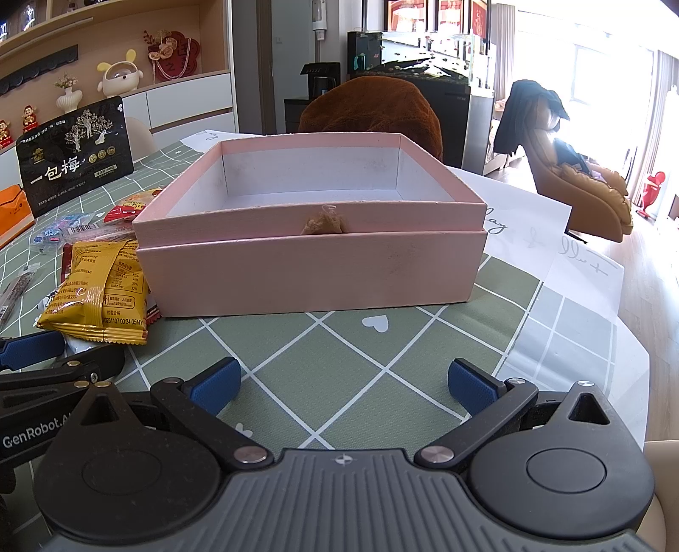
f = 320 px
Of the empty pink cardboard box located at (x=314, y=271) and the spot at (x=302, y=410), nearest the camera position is the spot at (x=302, y=410).
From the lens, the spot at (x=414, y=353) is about 6 inches away.
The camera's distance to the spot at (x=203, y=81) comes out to 43 inches.
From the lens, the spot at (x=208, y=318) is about 7 inches away.
